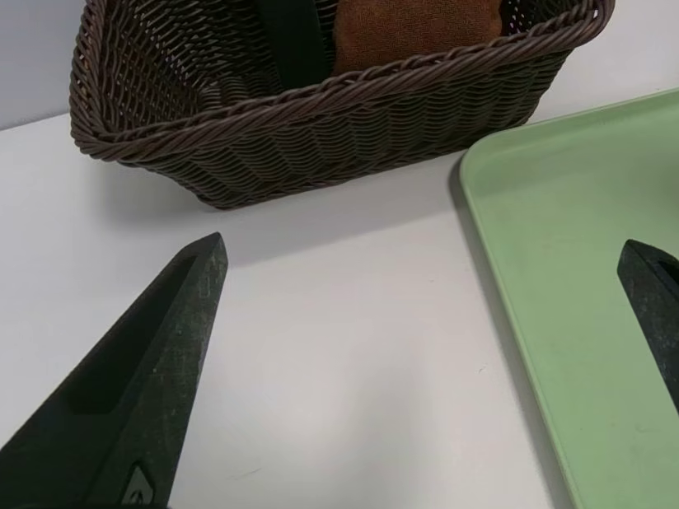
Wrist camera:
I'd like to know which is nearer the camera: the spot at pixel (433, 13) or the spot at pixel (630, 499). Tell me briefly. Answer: The spot at pixel (630, 499) is in front.
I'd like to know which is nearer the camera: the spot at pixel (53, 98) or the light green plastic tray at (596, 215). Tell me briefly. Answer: The light green plastic tray at (596, 215) is in front.
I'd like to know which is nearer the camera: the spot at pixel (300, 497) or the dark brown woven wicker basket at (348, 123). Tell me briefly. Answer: The spot at pixel (300, 497) is in front.
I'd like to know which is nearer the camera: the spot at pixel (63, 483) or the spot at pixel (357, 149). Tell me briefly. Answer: The spot at pixel (63, 483) is in front.
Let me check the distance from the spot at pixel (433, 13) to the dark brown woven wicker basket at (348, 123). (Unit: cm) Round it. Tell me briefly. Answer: It's about 10 centimetres.
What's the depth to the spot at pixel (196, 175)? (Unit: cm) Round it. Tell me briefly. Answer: Roughly 32 centimetres.
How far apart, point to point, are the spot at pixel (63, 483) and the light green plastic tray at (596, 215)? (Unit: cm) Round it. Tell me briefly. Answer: About 31 centimetres.
